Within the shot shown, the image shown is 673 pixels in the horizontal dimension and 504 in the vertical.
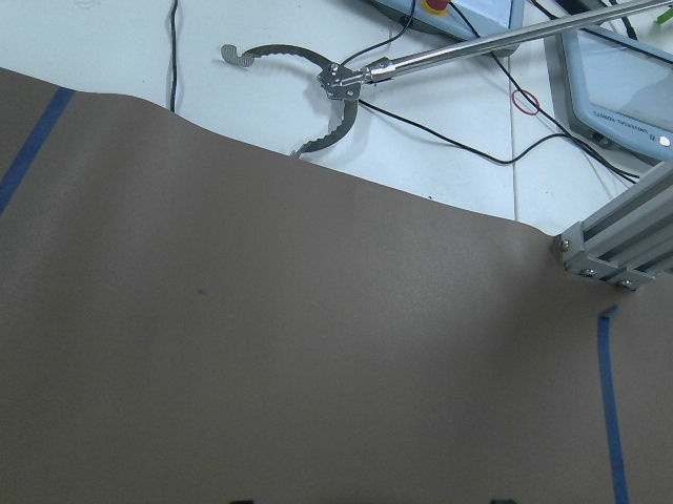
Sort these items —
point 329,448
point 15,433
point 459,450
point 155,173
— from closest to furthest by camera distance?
point 15,433, point 329,448, point 459,450, point 155,173

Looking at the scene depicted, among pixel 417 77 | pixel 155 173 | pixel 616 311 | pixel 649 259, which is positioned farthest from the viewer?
pixel 417 77

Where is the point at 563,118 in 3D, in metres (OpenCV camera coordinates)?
(0.295, -0.179, 0.638)

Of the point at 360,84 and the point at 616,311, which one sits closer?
the point at 616,311

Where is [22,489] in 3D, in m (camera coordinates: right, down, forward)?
(-0.141, 0.106, 0.218)

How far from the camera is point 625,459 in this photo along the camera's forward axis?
313 mm

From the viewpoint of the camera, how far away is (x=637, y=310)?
37.4 centimetres

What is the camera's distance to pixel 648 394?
0.342 m

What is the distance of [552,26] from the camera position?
61.6cm

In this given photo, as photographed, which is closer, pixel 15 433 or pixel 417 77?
pixel 15 433

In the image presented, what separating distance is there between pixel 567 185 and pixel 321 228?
385mm

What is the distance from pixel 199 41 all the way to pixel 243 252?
322 millimetres

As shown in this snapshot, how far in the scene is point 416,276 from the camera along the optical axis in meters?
0.331

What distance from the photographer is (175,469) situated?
23.9 centimetres

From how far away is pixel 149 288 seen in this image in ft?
0.904

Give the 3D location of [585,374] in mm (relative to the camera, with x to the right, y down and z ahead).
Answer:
(170, 82, 334)

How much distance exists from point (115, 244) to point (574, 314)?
313mm

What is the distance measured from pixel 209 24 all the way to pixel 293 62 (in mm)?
99

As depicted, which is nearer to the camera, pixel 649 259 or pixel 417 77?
pixel 649 259

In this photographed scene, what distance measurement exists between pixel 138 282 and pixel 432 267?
0.619 ft

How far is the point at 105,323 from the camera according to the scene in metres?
0.260

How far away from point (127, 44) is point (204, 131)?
9.13 inches

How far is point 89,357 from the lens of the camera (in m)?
0.251
